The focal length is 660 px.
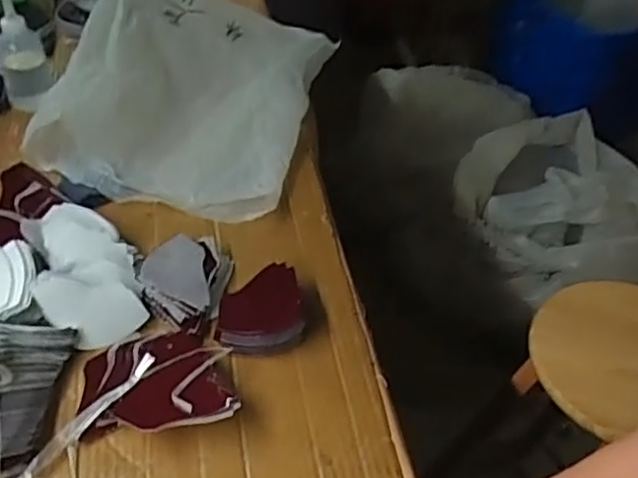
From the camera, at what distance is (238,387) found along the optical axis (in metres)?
0.607

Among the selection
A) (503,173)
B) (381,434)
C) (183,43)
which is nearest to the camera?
(381,434)

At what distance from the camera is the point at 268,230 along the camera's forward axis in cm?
76.1

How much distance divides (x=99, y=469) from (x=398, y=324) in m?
1.128

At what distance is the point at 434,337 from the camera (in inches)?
62.59

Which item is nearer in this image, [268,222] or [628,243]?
[268,222]

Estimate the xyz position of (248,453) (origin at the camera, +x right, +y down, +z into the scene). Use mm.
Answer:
(-61, 188, 557)

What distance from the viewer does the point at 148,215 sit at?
774mm

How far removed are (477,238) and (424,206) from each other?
182mm

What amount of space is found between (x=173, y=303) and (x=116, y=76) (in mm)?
348

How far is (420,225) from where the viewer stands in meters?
1.682

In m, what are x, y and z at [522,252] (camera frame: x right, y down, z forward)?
(0.477, 0.038, 1.612)

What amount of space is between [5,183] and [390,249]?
1.040 meters

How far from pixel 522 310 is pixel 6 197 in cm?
117.1

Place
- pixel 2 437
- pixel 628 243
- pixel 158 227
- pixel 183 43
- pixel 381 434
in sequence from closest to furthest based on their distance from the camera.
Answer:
pixel 2 437 → pixel 381 434 → pixel 158 227 → pixel 183 43 → pixel 628 243

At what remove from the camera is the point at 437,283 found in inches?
63.70

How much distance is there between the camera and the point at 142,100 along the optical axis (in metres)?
0.856

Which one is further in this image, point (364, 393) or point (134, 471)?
point (364, 393)

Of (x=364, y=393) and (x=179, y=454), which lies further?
(x=364, y=393)

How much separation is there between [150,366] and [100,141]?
342mm

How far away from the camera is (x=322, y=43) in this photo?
3.664 feet

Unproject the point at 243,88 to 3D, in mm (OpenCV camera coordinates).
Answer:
(-105, -202, 915)

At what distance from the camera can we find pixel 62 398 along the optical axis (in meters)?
0.586
